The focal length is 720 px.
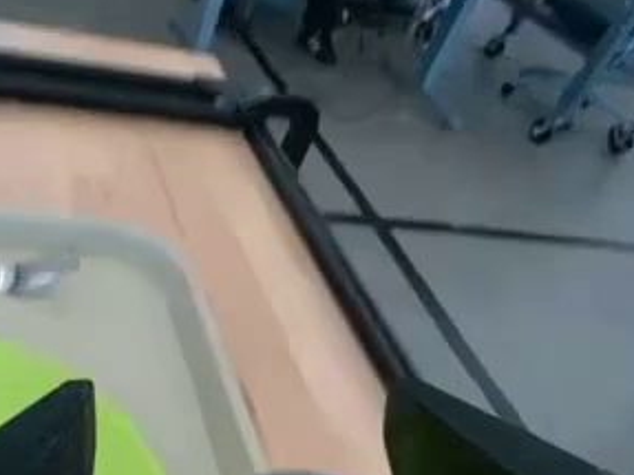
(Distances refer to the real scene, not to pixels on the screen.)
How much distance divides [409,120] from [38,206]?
9.568ft

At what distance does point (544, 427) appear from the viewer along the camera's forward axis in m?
1.972

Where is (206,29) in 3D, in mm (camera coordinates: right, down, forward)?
(-477, -875, 3030)

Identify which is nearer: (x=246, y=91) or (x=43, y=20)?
(x=246, y=91)

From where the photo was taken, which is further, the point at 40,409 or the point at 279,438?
the point at 279,438

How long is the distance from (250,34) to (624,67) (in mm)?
1792

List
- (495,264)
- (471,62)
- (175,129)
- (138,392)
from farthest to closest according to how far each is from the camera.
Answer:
(471,62) → (495,264) → (175,129) → (138,392)

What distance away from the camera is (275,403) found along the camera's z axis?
1.567ft

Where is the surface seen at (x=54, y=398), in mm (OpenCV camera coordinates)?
(-35, 22, 90)

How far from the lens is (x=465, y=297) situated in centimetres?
233.8

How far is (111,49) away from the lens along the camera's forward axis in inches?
31.43

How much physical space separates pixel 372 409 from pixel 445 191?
2.433 meters

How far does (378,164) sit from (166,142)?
220.2 centimetres

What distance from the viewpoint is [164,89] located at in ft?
2.478

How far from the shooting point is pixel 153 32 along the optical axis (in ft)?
10.184

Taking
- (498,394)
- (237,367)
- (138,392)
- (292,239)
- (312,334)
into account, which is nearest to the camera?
(138,392)

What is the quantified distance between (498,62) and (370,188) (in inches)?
85.29

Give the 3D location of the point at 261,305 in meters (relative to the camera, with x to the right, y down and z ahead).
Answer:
(-0.045, 0.053, 0.555)

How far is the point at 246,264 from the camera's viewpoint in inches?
23.21

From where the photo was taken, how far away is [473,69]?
167.90 inches

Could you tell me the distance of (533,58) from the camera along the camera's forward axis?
4.560 meters

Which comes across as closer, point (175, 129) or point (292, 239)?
point (292, 239)

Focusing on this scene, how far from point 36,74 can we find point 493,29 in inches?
166.00
